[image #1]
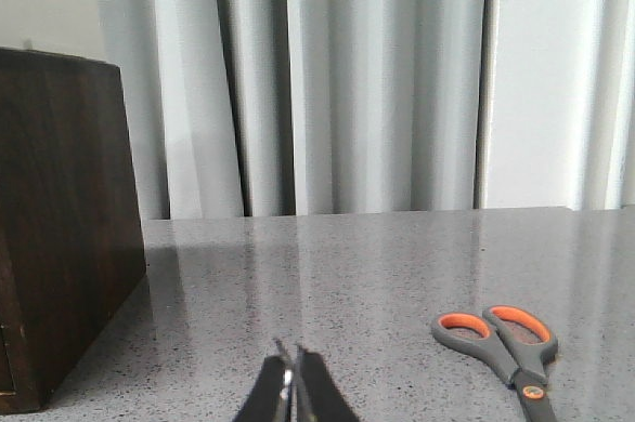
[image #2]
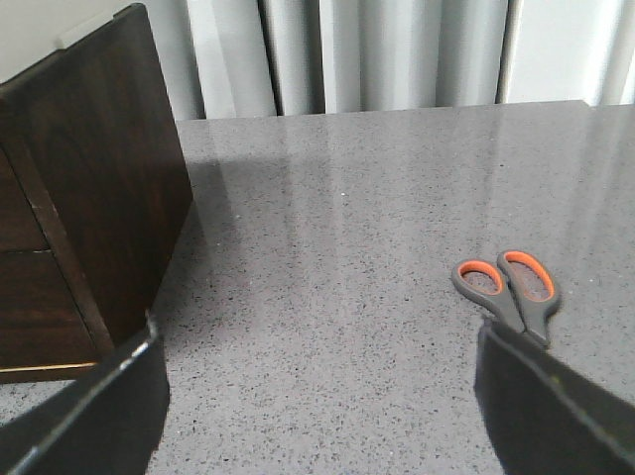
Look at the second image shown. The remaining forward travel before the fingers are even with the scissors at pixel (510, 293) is 23.7 cm.
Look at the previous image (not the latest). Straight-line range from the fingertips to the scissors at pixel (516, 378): 24.3 cm.
